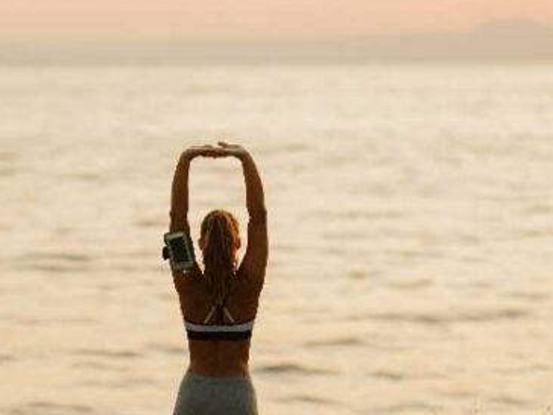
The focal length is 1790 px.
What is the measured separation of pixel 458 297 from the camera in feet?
130

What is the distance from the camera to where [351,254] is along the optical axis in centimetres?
4904

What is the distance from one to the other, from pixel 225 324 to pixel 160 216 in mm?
52047

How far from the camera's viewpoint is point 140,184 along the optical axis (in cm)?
7454

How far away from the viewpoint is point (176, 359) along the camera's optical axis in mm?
28876

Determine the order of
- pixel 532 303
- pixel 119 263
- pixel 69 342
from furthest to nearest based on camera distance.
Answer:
1. pixel 119 263
2. pixel 532 303
3. pixel 69 342

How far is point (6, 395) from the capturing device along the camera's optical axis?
25028mm

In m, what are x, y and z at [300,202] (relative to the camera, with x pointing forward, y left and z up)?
(66.82, -0.87, 0.17)

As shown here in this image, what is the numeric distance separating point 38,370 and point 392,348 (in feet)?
22.2

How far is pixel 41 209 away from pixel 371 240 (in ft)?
49.7

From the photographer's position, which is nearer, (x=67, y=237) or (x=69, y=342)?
(x=69, y=342)

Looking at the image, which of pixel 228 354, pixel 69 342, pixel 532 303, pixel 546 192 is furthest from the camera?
pixel 546 192

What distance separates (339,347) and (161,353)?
132 inches

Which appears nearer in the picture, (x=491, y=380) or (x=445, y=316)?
(x=491, y=380)

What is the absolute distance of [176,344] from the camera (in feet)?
101

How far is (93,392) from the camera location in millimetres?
25326

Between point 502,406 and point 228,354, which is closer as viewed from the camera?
point 228,354

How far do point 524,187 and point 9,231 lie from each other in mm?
26686

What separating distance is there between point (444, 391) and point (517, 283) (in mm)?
16629

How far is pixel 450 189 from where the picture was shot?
74413mm

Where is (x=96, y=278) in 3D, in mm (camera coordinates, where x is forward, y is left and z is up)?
(42300, 4256, -1687)

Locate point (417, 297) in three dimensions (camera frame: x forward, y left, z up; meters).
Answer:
(39.86, -3.11, -1.99)

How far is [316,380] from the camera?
26972mm
